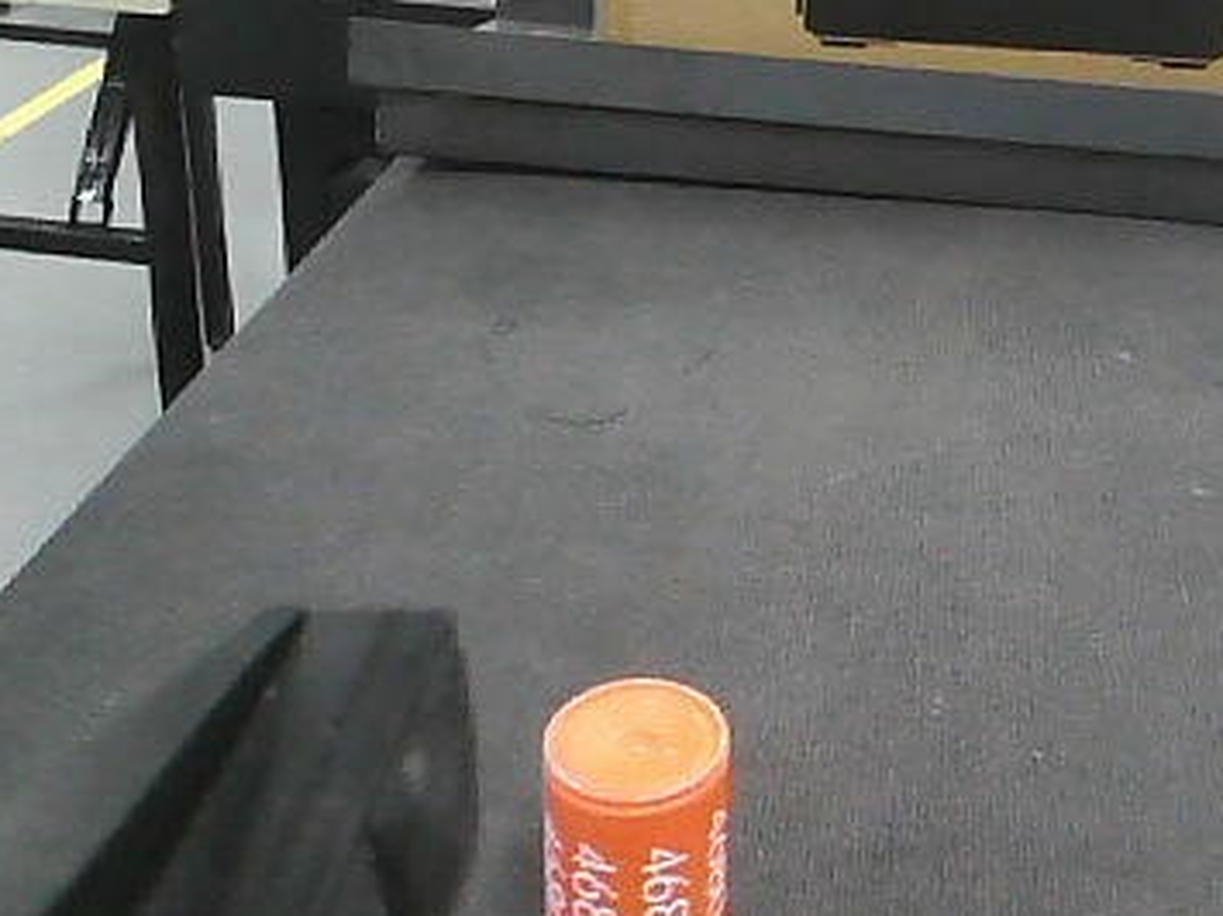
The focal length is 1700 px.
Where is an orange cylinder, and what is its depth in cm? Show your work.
Position in the image: (635, 748)
Edge pixels: (546, 864), (725, 864)
Apparent span = 725 - 546 = 179 px
Actual span ~ 4.2 cm
Depth = focal length * actual span / apparent span = 1700 * 4.2 / 179 = 39.9 cm
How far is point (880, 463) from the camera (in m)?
0.673
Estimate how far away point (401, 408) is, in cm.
69.3
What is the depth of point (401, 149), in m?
0.917
